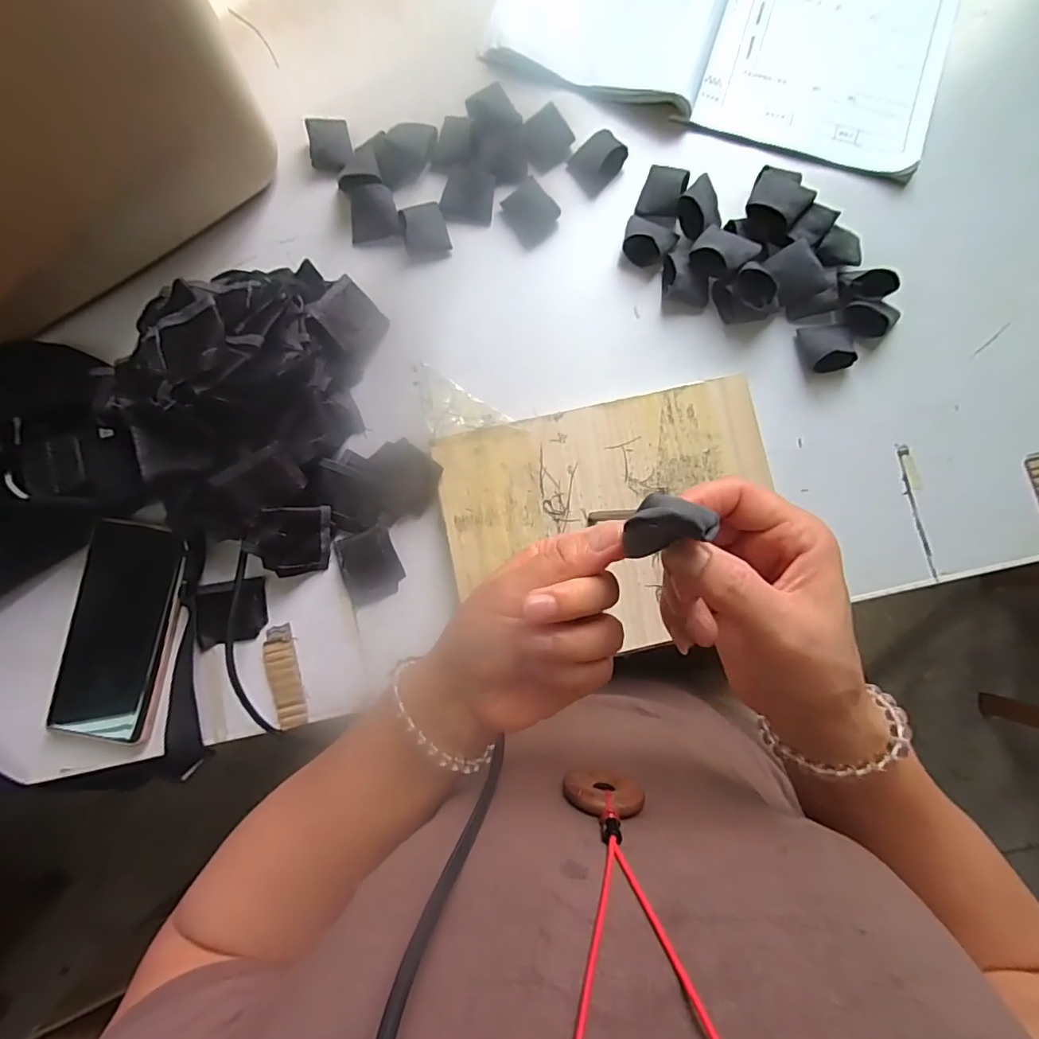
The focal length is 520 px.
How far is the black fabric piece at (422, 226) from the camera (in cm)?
43.3
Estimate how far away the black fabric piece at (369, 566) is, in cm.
40.4
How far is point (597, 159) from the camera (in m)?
0.427
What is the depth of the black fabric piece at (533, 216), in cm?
43.0
